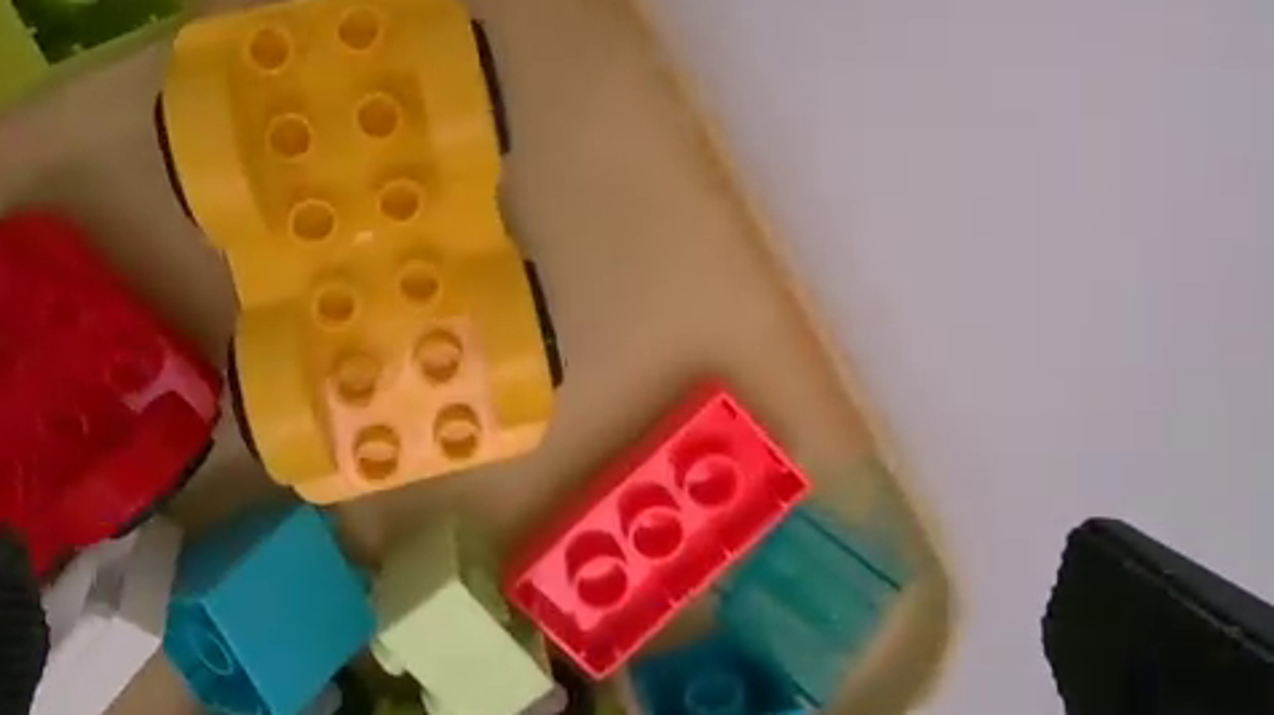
| the longer red block seen at <657, 531> tip-to-tip length (millimetres) | 64 |
| the longer red block seen at <657, 531> est. width (millimetres) | 34 |
| the pale green block seen at <461, 622>-the pale desk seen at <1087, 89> closer to camera | pale green block |
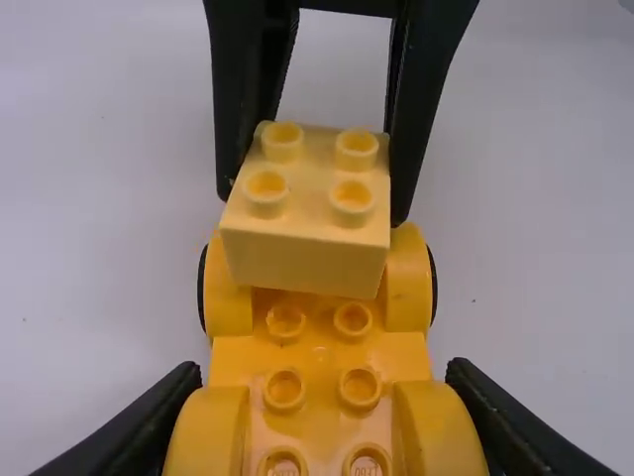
| the pale yellow two-by-two block est. width (millimetres) | 33 |
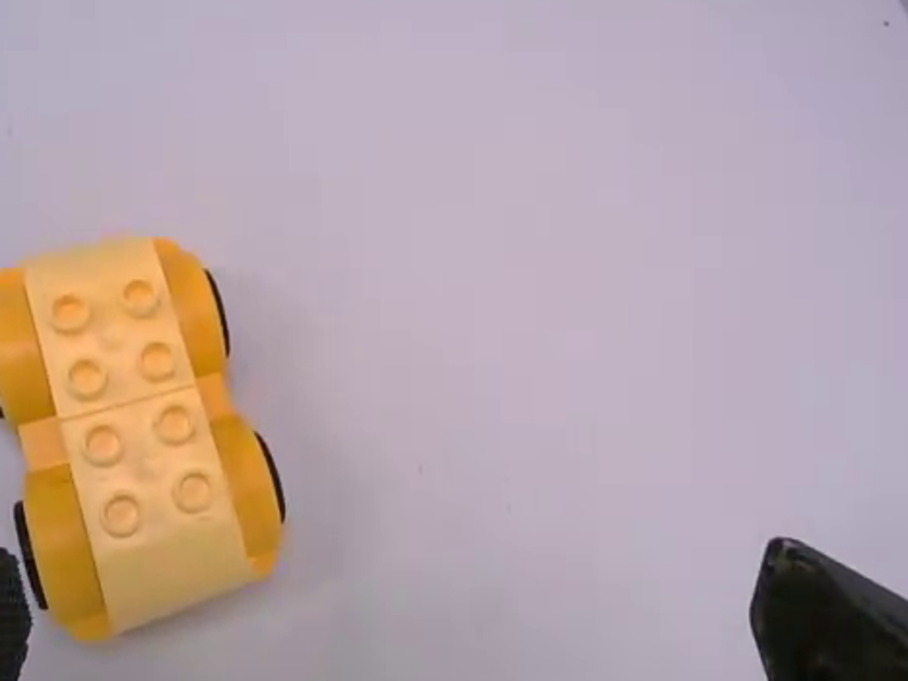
| the yellow car est. width (millimetres) | 52 |
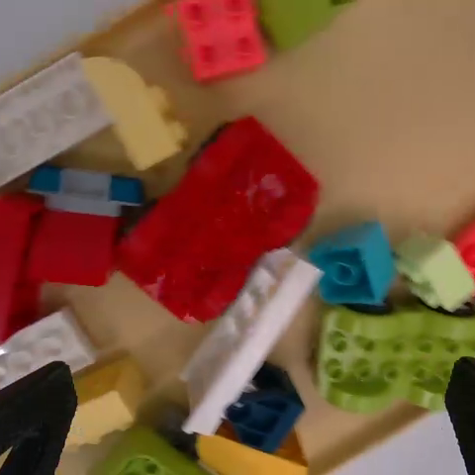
| the pale yellow curved block seen at <140, 111> est. width (millimetres) | 25 |
